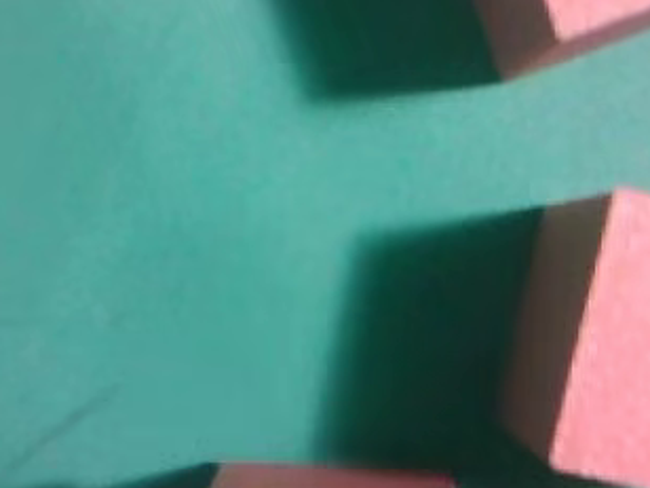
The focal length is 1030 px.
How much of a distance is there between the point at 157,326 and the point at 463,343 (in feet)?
0.133

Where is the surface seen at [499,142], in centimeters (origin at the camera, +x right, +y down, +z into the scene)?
(2.3, -1.3, 13.8)

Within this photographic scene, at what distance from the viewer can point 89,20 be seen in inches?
5.35

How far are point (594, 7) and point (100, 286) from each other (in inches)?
2.78

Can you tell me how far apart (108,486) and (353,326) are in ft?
0.126

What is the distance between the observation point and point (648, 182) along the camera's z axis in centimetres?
13.8

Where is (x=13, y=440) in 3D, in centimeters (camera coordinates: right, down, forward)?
(-4.1, 2.6, 13.6)

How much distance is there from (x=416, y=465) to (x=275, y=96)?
0.172 ft

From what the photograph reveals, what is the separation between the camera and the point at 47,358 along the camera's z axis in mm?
136

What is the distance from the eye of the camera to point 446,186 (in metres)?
0.137

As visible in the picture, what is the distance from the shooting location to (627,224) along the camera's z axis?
0.110 meters

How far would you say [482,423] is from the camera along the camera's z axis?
138mm

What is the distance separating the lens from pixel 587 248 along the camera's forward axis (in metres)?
0.114

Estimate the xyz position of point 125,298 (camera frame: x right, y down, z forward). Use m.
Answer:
(-0.026, 0.007, 0.136)

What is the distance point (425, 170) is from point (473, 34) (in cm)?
1.9

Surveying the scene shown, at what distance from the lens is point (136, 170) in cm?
13.6

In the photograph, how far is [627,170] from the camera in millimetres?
138
